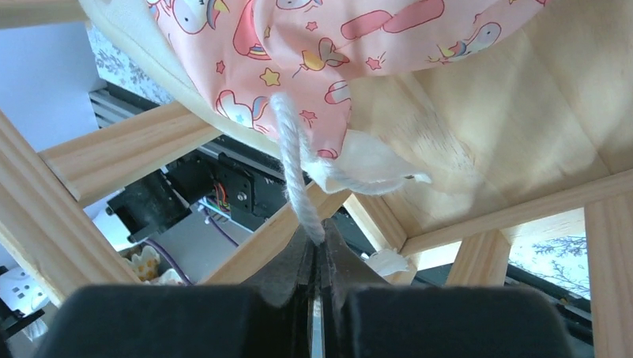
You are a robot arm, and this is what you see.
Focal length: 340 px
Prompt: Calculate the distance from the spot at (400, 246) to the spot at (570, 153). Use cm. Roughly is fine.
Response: Roughly 13 cm.

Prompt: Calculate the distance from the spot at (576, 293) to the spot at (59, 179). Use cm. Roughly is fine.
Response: Roughly 42 cm.

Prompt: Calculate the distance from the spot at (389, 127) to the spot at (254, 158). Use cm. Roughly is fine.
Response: Roughly 29 cm.

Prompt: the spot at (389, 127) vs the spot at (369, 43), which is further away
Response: The spot at (389, 127).

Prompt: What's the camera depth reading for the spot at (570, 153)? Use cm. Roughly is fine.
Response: Roughly 19 cm.

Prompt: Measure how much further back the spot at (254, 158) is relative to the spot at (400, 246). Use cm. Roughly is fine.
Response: Roughly 23 cm.

